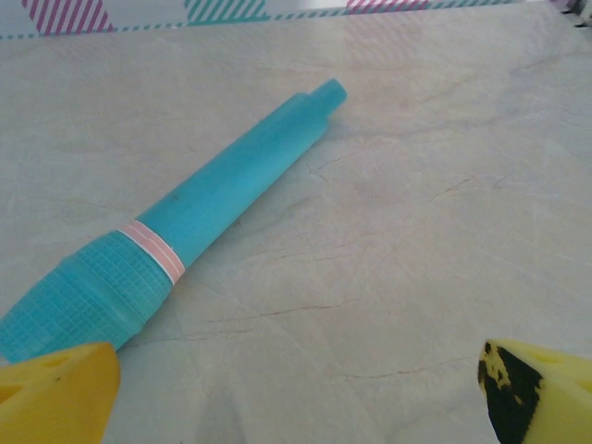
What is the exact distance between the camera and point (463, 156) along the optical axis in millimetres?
230

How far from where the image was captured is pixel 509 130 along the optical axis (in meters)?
0.243

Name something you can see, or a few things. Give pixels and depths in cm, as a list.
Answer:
- teal stick (185, 222): 16.9 cm

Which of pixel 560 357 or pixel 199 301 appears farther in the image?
pixel 199 301

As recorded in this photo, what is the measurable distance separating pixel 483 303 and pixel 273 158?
130 mm

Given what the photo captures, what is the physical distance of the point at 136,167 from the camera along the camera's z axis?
24.6cm

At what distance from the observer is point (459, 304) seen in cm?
17.1

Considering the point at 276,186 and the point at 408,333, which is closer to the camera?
the point at 408,333

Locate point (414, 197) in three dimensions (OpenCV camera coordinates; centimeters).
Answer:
(7.2, -1.5, 21.2)

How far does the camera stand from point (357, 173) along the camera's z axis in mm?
228

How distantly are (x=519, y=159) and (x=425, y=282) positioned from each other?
0.113 metres

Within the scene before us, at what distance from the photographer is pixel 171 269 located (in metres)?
0.162

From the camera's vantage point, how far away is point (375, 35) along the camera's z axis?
1.103 ft

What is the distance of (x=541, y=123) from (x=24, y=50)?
0.475 metres

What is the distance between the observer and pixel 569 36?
1.020 ft

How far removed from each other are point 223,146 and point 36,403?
206 millimetres

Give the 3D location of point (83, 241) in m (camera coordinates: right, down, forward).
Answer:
(-0.121, 0.011, 0.209)

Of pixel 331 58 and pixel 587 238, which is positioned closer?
pixel 587 238
